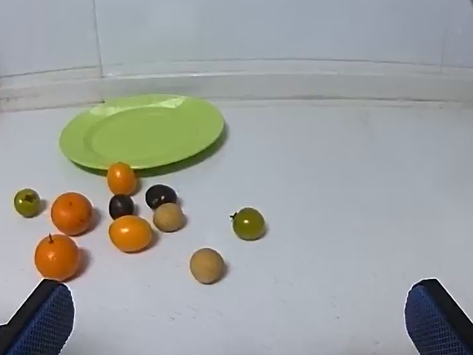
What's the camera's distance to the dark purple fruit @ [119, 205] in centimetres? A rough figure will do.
36 centimeters.
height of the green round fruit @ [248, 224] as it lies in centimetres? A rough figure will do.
2 centimeters.
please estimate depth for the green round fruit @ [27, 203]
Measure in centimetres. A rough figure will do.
36 centimeters.
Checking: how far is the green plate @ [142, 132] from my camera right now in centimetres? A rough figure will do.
53 centimeters.
